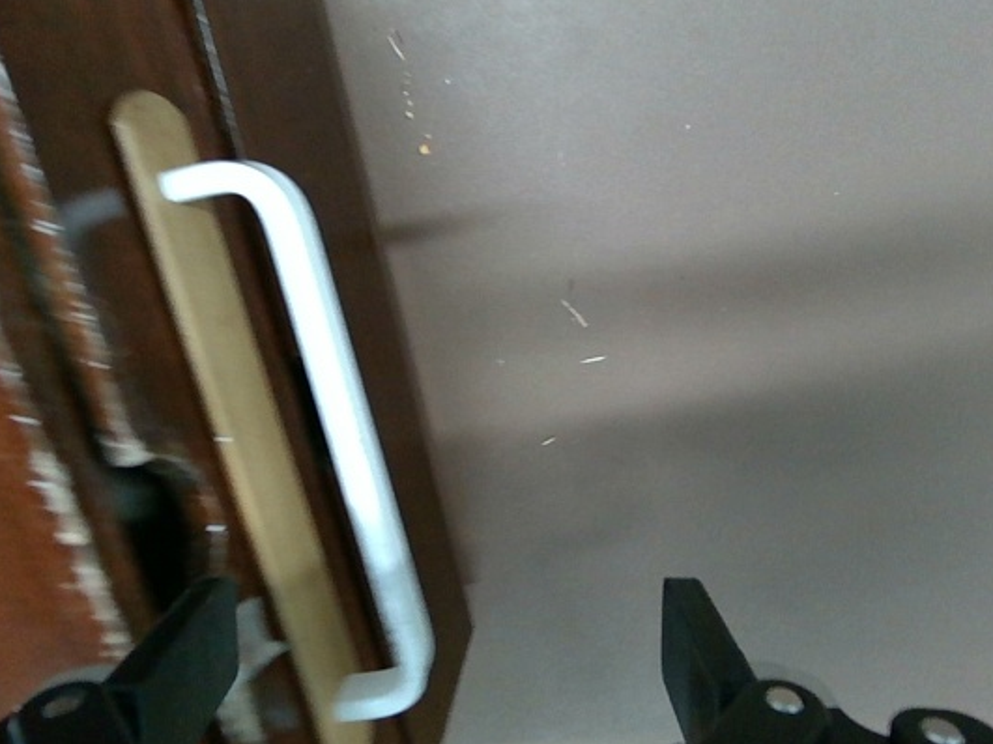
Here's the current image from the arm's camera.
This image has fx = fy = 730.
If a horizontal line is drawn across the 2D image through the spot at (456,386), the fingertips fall below it.
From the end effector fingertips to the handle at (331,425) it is 2.2 inches.
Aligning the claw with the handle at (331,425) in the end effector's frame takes 1.3 inches to the left and 1.3 inches up.
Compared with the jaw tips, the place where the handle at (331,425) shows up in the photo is higher.
